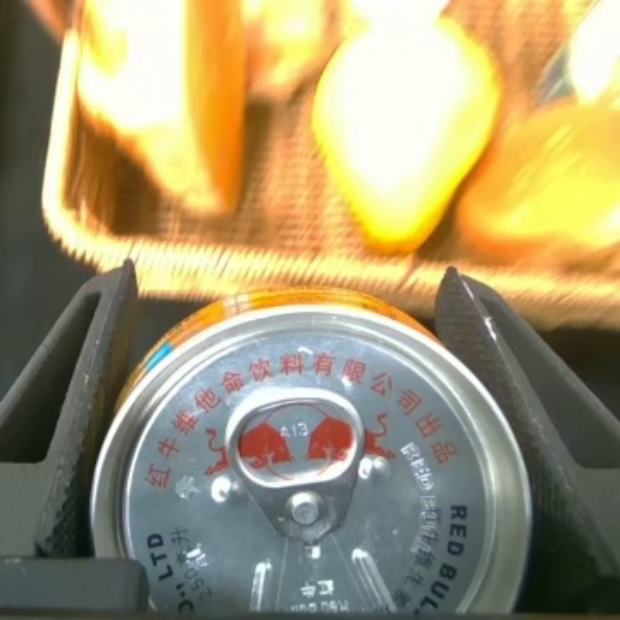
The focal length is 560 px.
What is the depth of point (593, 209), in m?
0.204
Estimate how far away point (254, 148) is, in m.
0.276
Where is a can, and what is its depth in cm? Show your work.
Position in the image: (357, 514)
Opposite edges: (102, 451), (519, 451)
Apparent size = 519 − 102 = 417 px
Real size ≈ 6.1 cm
Distance = focal length × real size ÷ apparent size = 560 × 6.1 ÷ 417 = 8.2 cm
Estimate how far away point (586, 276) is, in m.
0.208
